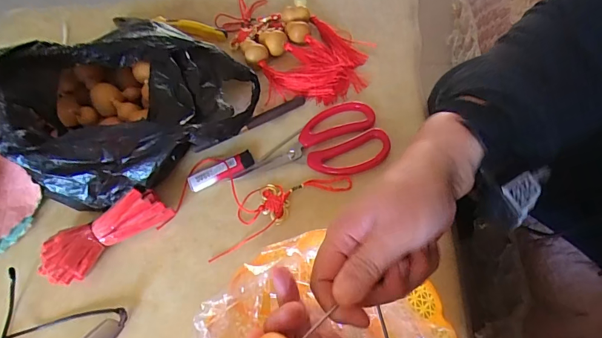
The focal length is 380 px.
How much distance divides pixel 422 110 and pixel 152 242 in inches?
14.22

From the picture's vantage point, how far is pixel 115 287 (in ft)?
1.365

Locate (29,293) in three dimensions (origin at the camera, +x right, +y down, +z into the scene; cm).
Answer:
(-29.0, 13.4, 42.5)

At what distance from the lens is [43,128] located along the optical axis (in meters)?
0.443

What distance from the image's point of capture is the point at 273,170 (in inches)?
18.09

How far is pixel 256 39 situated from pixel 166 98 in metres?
0.172

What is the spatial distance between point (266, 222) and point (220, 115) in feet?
0.479

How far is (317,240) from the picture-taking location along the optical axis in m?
0.351

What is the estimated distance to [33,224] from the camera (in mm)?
470

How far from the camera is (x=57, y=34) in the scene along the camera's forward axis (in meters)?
0.668

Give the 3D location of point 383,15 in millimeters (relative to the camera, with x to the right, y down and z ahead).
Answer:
(128, -236, 579)

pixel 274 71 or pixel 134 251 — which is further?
pixel 274 71

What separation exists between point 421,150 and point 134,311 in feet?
1.075

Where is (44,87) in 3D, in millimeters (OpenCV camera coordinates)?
(-292, -93, 451)

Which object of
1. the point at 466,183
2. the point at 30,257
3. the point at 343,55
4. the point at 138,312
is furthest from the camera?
the point at 343,55

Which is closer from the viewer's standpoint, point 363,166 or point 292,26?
point 363,166

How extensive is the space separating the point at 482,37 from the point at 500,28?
0.068m

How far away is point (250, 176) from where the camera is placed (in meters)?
0.459

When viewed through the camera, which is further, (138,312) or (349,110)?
(349,110)

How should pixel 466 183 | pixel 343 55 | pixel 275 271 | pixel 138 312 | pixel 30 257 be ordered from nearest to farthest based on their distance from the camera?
pixel 275 271 → pixel 466 183 → pixel 138 312 → pixel 30 257 → pixel 343 55

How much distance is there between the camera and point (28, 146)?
14.89 inches

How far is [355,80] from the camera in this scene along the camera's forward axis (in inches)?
20.25

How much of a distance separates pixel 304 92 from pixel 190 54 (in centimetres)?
15.9
